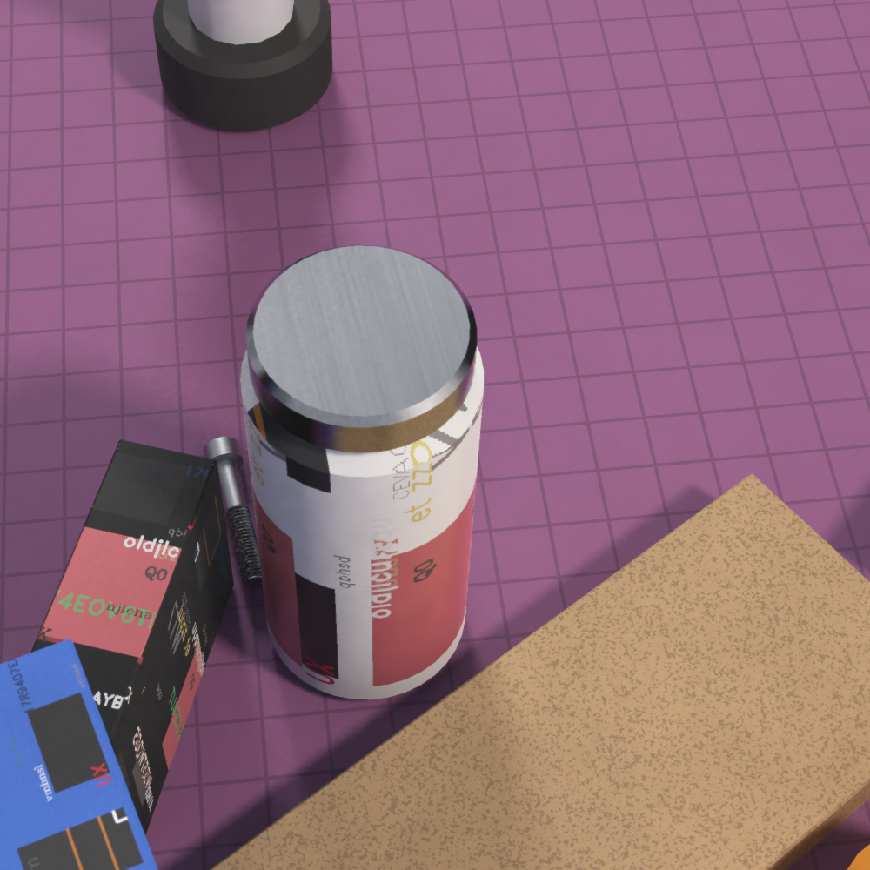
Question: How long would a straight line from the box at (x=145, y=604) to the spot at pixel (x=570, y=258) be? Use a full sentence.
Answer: The segment joining the box at (x=145, y=604) and the spot at pixel (x=570, y=258) has a length of 24.3 cm.

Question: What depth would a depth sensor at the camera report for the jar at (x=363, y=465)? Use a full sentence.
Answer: Seen from the camera, the jar at (x=363, y=465) lies at a depth of 44.7 cm.

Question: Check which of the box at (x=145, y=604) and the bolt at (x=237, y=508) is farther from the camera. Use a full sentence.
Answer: Given the box at (x=145, y=604) and the bolt at (x=237, y=508), the farther one from the lens is the bolt.

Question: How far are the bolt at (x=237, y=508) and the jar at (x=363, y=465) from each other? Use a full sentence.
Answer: The vector from the bolt at (x=237, y=508) to the jar at (x=363, y=465) has a length of 14.6 cm.

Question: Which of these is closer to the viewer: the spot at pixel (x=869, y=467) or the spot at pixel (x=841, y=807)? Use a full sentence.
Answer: Looking at the spot at pixel (x=869, y=467) and the spot at pixel (x=841, y=807), what sits nearer the lens is the spot at pixel (x=841, y=807).

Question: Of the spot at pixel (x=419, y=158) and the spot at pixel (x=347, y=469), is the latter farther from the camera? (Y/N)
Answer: N.

